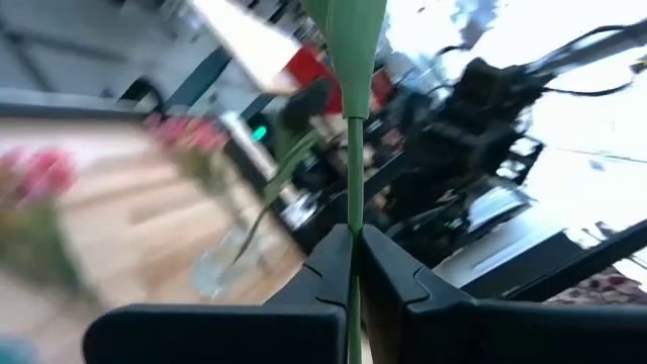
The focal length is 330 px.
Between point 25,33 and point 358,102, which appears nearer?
point 358,102

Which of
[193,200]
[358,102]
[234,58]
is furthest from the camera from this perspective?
[234,58]

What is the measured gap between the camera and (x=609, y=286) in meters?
2.92

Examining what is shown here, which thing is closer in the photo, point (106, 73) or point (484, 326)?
point (484, 326)

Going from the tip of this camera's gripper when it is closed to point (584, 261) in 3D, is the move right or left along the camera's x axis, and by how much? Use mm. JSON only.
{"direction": "right", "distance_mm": 478}

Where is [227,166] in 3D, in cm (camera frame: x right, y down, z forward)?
(-22.2, -4.2, 74.6)

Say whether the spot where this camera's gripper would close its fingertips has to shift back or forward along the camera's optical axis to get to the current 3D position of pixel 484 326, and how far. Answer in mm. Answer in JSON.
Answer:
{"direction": "back", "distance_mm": 73}

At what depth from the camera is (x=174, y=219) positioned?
0.52 m

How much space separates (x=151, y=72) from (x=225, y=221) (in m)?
2.58

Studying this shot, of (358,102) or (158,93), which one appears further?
(158,93)

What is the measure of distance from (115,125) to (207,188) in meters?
0.19

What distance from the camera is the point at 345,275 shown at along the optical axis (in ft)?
0.23

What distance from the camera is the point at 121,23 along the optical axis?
2770 millimetres

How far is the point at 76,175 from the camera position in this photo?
434 mm

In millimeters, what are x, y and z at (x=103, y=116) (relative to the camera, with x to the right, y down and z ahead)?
(-365, -112, 533)

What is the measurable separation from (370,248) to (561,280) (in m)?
0.72

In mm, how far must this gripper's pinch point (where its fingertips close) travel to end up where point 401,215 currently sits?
2070

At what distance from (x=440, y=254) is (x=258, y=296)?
1877mm

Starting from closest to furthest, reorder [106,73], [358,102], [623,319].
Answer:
[623,319] → [358,102] → [106,73]

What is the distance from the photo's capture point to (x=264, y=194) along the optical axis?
31.04 inches

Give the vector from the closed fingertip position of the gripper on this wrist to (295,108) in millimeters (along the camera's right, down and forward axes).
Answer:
(-39, -93, 210)

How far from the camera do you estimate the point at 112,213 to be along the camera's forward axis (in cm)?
44.1

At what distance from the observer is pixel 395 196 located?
6.882ft

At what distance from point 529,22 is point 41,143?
16.297 feet

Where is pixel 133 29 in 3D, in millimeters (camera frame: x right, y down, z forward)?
(-1704, -1378, 2882)

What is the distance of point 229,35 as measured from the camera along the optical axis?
5.254ft

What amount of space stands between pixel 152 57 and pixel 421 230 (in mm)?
2643
